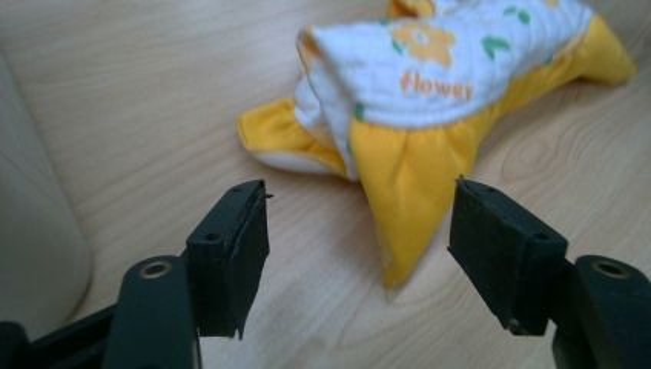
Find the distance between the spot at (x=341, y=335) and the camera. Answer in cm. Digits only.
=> 13.7
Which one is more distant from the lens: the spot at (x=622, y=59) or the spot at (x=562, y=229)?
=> spot at (x=622, y=59)
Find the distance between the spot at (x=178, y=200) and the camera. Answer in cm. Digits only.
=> 16.7
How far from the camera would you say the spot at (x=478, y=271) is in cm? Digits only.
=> 8.7
